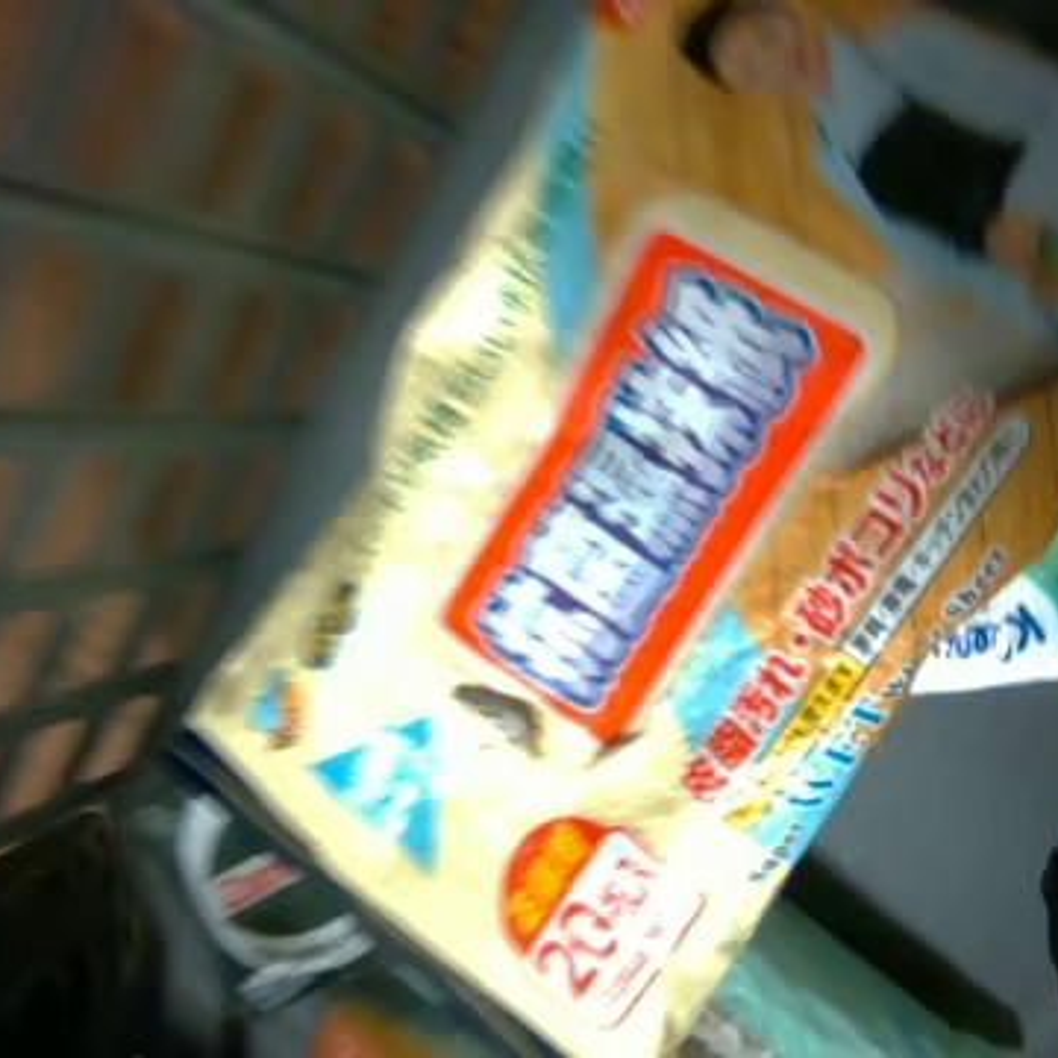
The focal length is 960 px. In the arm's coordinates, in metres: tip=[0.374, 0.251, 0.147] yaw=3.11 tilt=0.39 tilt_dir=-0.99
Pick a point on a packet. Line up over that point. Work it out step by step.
Packet: pixel (556, 692)
Going straight down, the gripper lands at: (675, 665)
Error right in the image ≈ -0.022 m
Error up in the image ≈ -0.007 m
Image right, in the arm's axes = (cos(yaw), sin(yaw)) = (cos(3.11), sin(3.11)) = (-1.000, 0.032)
Image up, in the arm's axes = (-sin(yaw), cos(yaw)) = (-0.032, -1.000)
Move = error right × image right + error up × image up = -0.022 × (-1.000, 0.032) + (-0.007) × (-0.032, -1.000) = (0.022, 0.006) m
Target = tip + move = (0.374, 0.251) + (0.022, 0.006) = (0.396, 0.257) m
Distance to move = √(0.022² + 0.006²) = 0.023 m
Already lined up (within 0.02 m)? 0.023 ≥ 0.02, so no
